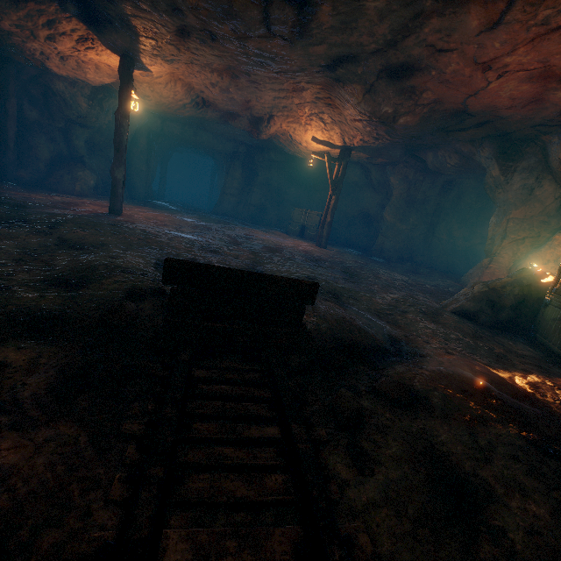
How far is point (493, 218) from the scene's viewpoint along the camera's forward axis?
1029 cm

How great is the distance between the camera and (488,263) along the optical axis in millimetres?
9836

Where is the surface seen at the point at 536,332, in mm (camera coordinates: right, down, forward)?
(4797, 979, 5266)

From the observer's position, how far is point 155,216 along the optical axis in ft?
35.9

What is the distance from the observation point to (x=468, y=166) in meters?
11.5

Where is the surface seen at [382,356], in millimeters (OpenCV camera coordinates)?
(1141, 847, 3133)

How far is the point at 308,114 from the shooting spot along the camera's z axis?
36.6 feet

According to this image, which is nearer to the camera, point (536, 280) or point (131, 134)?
point (536, 280)

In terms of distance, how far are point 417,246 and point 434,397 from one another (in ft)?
50.1

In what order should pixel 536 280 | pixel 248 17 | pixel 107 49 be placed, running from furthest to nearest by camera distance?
pixel 107 49, pixel 536 280, pixel 248 17

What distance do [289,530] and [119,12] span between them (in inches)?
385

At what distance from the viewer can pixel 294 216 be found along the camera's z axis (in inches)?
690

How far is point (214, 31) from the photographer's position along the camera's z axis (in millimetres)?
5957

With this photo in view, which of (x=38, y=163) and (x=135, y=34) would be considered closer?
(x=135, y=34)

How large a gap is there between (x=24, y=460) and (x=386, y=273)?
9739 millimetres

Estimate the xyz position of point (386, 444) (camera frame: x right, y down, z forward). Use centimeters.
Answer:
(69, 108, 184)

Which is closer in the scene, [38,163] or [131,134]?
[38,163]

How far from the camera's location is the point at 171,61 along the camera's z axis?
8.54 metres

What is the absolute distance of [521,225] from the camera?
929 centimetres

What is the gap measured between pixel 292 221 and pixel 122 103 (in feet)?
35.0

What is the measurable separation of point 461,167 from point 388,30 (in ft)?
27.4

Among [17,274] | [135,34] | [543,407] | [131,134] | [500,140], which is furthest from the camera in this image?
[131,134]

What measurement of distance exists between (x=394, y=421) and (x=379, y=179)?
16894 mm
